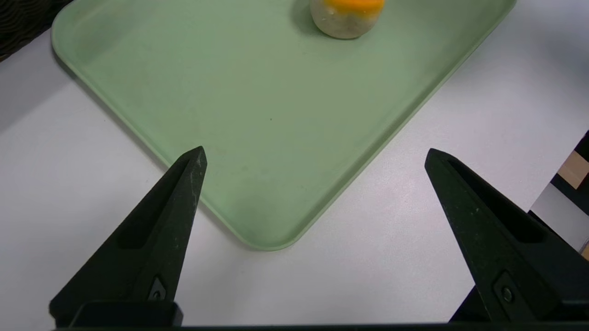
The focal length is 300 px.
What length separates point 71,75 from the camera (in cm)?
24.7

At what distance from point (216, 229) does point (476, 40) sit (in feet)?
1.02

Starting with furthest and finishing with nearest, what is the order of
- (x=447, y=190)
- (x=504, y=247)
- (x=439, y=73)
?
(x=439, y=73), (x=447, y=190), (x=504, y=247)

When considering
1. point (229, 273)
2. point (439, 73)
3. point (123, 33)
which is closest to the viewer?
point (229, 273)

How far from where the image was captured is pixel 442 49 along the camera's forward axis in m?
0.29

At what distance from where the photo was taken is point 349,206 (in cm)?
25.5

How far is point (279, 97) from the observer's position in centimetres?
26.3

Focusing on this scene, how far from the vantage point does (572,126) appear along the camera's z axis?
29.8cm

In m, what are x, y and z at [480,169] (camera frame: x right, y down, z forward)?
(0.176, 0.002, 0.277)

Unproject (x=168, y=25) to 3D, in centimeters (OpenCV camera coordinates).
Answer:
(-11.3, -12.8, 26.3)

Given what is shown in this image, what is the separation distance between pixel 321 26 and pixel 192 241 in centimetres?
21.8

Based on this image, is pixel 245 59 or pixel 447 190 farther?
pixel 245 59

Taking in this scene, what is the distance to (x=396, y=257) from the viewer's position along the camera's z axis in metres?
0.25

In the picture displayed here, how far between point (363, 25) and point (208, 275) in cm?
24.8

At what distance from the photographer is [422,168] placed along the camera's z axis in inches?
10.62

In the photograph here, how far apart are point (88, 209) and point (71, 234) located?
2.1 cm

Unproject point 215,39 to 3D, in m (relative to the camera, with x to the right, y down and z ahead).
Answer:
(-0.071, -0.116, 0.266)

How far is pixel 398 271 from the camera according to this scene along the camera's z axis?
0.821ft

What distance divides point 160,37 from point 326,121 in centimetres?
16.4

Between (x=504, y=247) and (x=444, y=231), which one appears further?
(x=444, y=231)

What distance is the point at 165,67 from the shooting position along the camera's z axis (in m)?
0.26

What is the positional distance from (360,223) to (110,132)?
0.22 metres

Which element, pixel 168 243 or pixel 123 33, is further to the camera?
pixel 123 33
